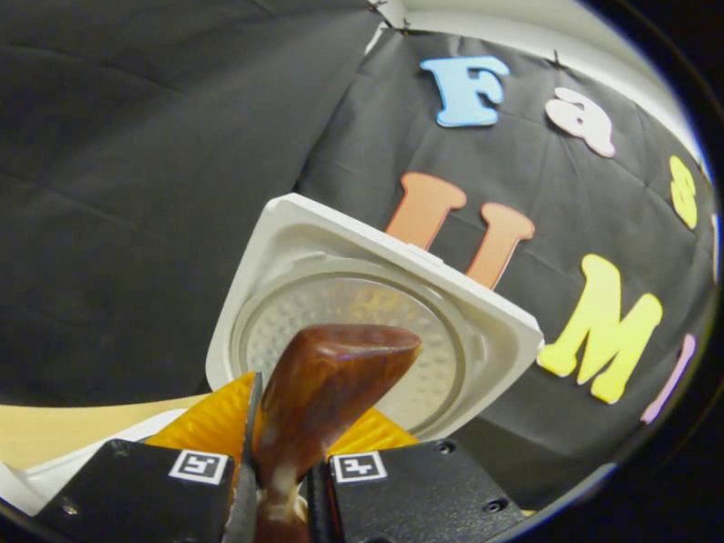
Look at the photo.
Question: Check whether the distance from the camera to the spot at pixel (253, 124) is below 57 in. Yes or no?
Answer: yes

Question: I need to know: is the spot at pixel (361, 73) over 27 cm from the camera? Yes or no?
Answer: yes

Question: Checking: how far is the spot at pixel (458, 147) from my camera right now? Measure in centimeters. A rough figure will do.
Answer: 64 cm

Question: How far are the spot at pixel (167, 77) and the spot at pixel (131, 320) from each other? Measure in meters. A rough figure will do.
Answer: 0.74 m

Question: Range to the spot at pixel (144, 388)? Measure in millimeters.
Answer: 560 mm

